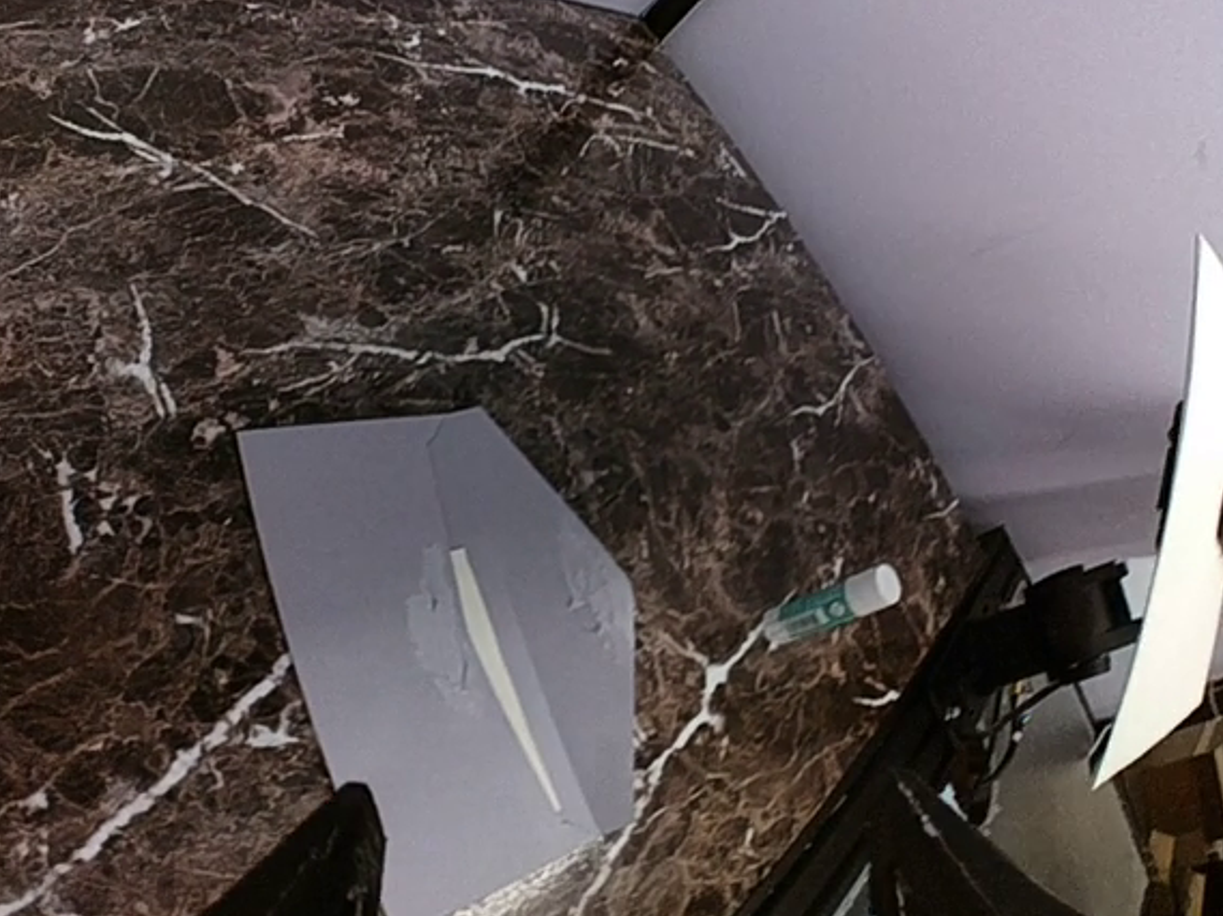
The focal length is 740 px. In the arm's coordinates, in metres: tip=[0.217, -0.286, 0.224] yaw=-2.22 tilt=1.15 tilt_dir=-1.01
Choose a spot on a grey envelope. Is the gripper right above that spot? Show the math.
Grey envelope: at (461, 618)
Where the gripper would land: (282, 829)
Offset right in the image ~ 0.066 m
Offset up in the image ~ 0.103 m
Image right, in the arm's axes = (cos(yaw), sin(yaw)) = (cos(-2.22), sin(-2.22)) = (-0.605, -0.797)
Image up, in the arm's axes = (-sin(yaw), cos(yaw)) = (0.797, -0.605)
Move = offset right * image right + offset up * image up = 0.066 * (-0.605, -0.797) + 0.103 * (0.797, -0.605) = (0.042, -0.115) m
New position = tip + move = (0.217, -0.286) + (0.042, -0.115) = (0.259, -0.401) m
Length of the move = sqrt(0.042**2 + (-0.115)**2) = 0.122 m
Lined up (within 0.02 m)? 0.122 >= 0.02, so no
